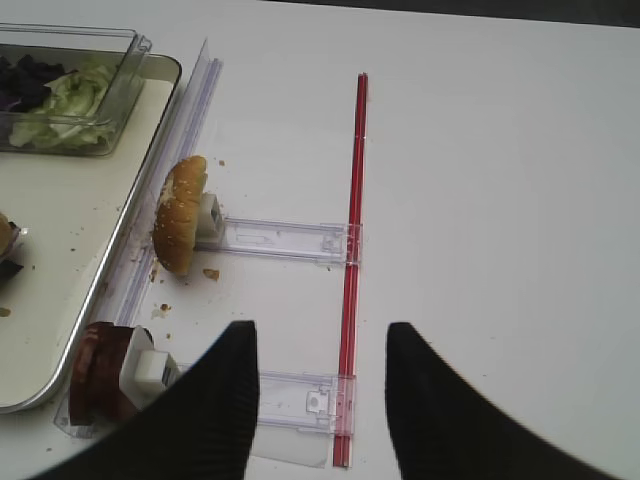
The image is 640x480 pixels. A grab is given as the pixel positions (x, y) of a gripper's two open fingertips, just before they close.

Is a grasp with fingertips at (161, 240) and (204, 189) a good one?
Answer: No

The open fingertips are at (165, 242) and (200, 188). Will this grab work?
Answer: No

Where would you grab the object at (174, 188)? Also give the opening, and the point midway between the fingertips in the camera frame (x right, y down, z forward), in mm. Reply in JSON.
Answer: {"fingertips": [[147, 211], [220, 216]], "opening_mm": 54, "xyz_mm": [-103, -8, 361]}

